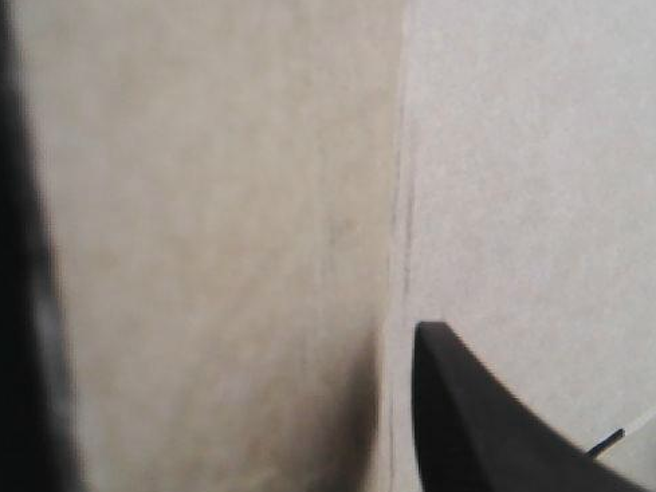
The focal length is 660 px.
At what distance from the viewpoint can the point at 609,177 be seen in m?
0.190

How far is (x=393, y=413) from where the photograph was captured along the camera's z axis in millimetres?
159

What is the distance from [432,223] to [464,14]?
0.045m

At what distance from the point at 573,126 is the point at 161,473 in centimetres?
13.7

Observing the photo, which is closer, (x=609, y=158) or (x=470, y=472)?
(x=470, y=472)

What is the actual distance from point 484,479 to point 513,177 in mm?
102

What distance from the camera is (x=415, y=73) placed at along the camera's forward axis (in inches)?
5.14

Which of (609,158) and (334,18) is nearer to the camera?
(334,18)

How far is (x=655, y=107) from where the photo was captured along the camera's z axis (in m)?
0.194

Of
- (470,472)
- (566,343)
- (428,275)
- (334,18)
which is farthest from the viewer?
(566,343)

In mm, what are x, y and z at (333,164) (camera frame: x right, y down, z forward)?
(1, -16, 126)

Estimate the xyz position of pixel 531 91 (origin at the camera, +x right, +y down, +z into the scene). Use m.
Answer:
(0.048, -0.037, 0.156)

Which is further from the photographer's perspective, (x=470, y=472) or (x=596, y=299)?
(x=596, y=299)

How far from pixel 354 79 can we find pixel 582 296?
0.372 feet

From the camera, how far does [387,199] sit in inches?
5.39

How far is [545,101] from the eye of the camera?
0.525ft

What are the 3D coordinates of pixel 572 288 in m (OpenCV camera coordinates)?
(0.071, 0.012, 0.195)

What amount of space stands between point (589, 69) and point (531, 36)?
0.090ft

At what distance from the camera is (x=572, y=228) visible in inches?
7.30

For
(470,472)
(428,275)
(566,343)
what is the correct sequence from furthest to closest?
1. (566,343)
2. (428,275)
3. (470,472)

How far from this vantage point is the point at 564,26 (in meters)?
0.156

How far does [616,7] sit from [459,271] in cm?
8.0

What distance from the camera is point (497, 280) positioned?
6.69 inches
